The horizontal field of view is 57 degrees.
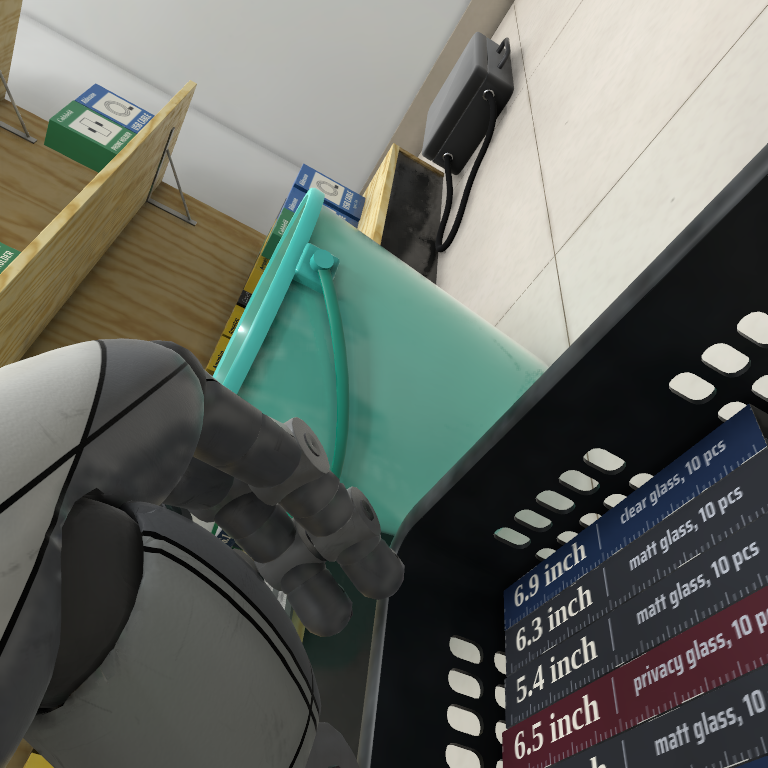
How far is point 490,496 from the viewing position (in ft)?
1.205

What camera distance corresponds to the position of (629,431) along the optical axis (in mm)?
326

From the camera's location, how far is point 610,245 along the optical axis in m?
0.684

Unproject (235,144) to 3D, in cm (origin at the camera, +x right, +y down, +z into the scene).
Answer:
(-40.9, -66.0, 193.8)

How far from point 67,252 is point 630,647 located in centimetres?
102.7

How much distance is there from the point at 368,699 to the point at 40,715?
11.45 inches

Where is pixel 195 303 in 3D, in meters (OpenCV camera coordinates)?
(-0.375, -0.160, 1.398)

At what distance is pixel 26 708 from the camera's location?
6.6cm

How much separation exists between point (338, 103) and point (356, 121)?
0.067 m

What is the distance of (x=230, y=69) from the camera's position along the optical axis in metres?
1.871

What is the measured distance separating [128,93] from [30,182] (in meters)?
0.572

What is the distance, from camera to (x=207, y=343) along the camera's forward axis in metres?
1.340

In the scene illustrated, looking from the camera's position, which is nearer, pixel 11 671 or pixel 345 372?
pixel 11 671

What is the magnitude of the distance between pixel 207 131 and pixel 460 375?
1584 mm

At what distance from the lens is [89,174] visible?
1501 millimetres

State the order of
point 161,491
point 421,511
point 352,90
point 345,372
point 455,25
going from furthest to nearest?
point 352,90 > point 455,25 > point 345,372 > point 421,511 > point 161,491

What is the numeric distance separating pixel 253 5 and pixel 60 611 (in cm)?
197.3

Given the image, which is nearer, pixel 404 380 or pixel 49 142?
pixel 404 380

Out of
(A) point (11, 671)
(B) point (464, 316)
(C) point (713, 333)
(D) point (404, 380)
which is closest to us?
(A) point (11, 671)

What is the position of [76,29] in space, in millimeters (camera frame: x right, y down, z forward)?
(-807, -930, 1844)

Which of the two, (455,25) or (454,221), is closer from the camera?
(454,221)

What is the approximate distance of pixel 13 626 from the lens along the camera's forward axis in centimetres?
6.5

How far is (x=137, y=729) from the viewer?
78mm
